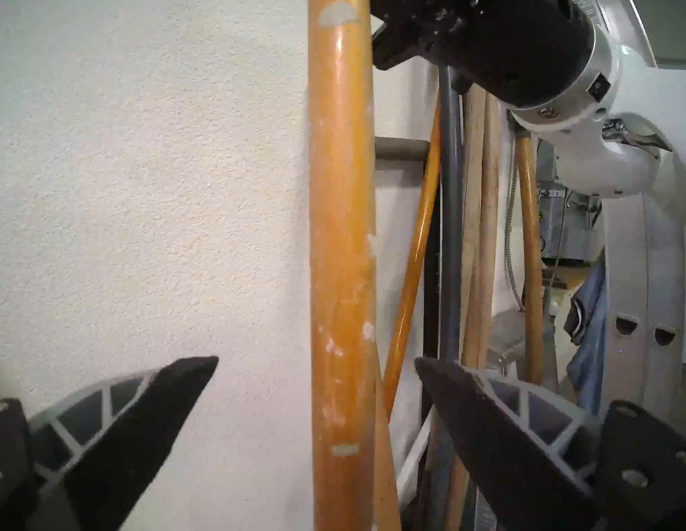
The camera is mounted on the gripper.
**Question:** Give me the range from the camera to point (x=219, y=477). In cm, please. No need to be exact. Number only.
**Answer:** 43

**Question:** Give me the range from the camera to point (x=157, y=479). In cm, please. No need to be exact. Number only.
**Answer:** 37

**Question:** Give me the range from the camera to point (x=551, y=199). In cm, please. No need to be exact. Number only.
**Answer:** 181

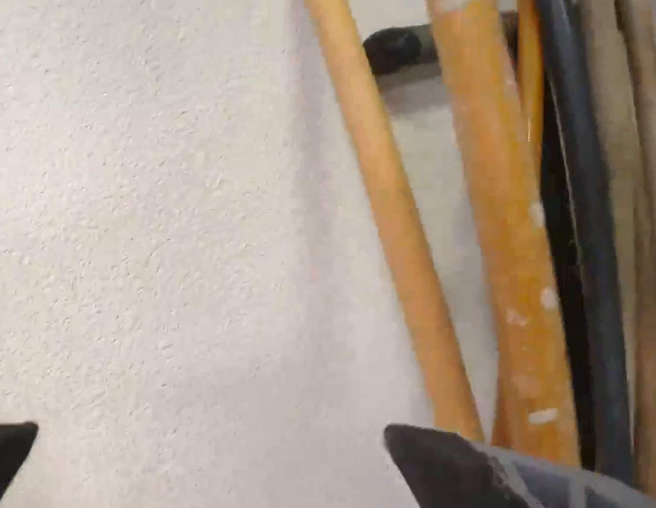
**Question:** Give me the range from the camera to point (x=265, y=225). In cm, please. No need to be exact. Number only.
**Answer:** 47

**Question:** Give me the range from the camera to point (x=426, y=44). In cm, please. No need to be exact. Number only.
**Answer:** 49

**Question:** Give me the range from the camera to point (x=403, y=403). In cm, please. No need to be exact. Number only.
**Answer:** 57

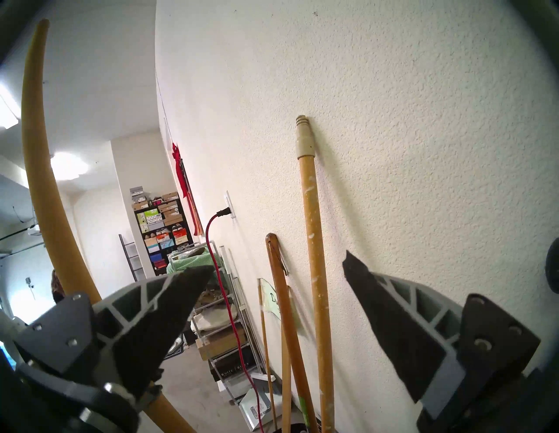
**Question:** Give me the range from the camera to point (x=97, y=114). In cm, please. No need to be exact. Number only.
**Answer:** 263

**Question:** Give me the range from the camera to point (x=121, y=158). In cm, please. No need to be exact. Number only.
**Answer:** 337

**Question:** Give me the range from the camera to point (x=230, y=10). In cm, please. No need to be exact. Number only.
**Answer:** 45

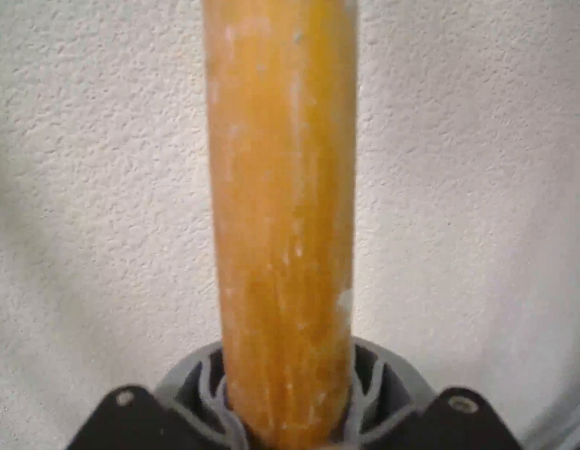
**Question:** Give me the range from the camera to point (x=476, y=55). In cm, please. No need to be exact. Number only.
**Answer:** 20

**Question:** Give me the range from the camera to point (x=47, y=48). In cm, please. No need to be exact. Number only.
**Answer:** 15

**Question:** Give me the range from the camera to point (x=535, y=288). In cm, please. No need to be exact. Number only.
**Answer:** 29

